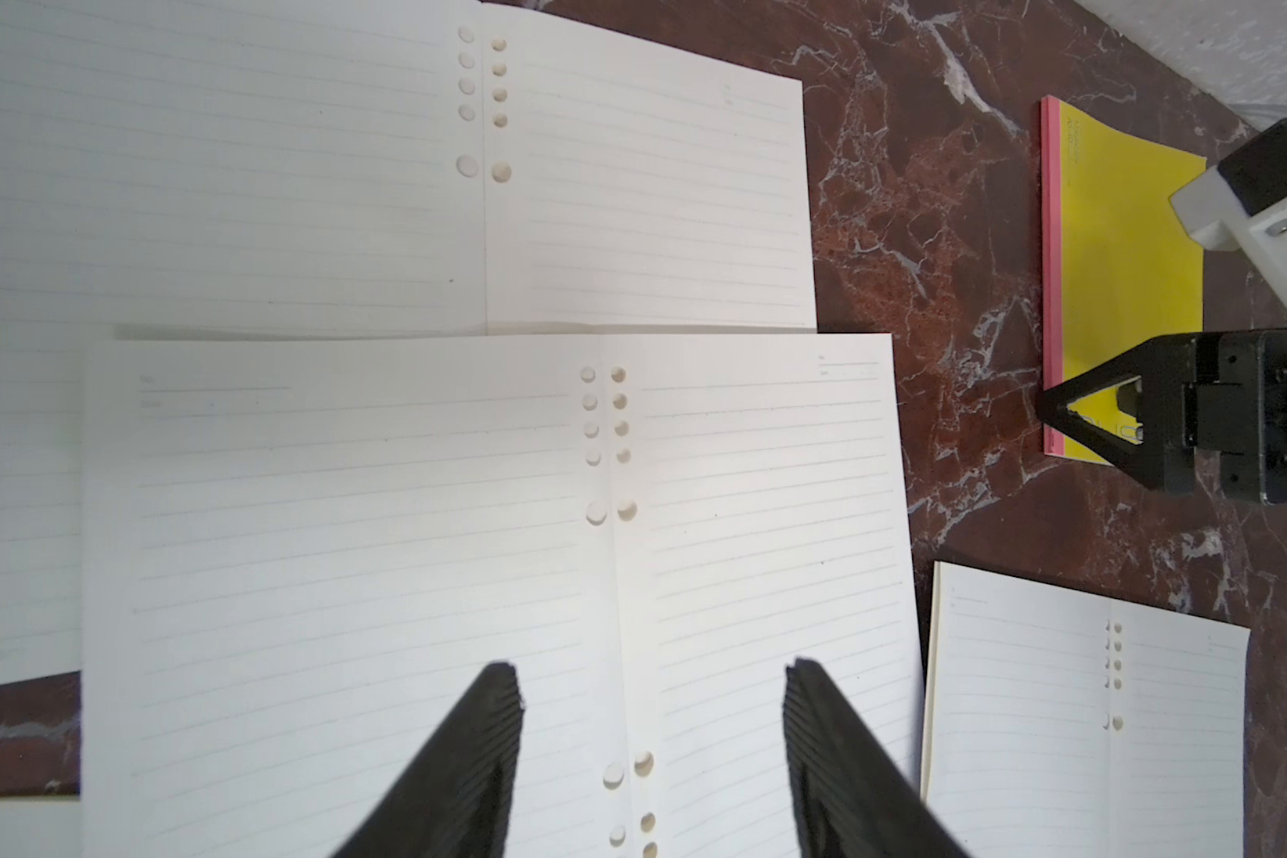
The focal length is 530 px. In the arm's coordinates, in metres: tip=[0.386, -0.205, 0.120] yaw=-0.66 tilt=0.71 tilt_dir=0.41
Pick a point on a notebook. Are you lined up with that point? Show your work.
Notebook: pixel (617, 512)
Spot straight below the gripper: (540, 580)
Error right in the picture ≈ 0.028 m
Error up in the picture ≈ 0.022 m
Picture right, in the arm's axes = (cos(yaw), sin(yaw)) = (cos(-0.66), sin(-0.66)) = (0.790, -0.613)
Picture up, in the arm's axes = (-sin(yaw), cos(yaw)) = (0.613, 0.790)
Move = error right × picture right + error up × picture up = 0.028 × (0.790, -0.613) + 0.022 × (0.613, 0.790) = (0.036, 0.000) m
Goal = tip + move = (0.386, -0.205) + (0.036, 0.000) = (0.422, -0.205) m
Distance to move = √(0.036² + 0.000²) = 0.036 m
Lined up (within 0.02 m)? 0.036 ≥ 0.02, so no
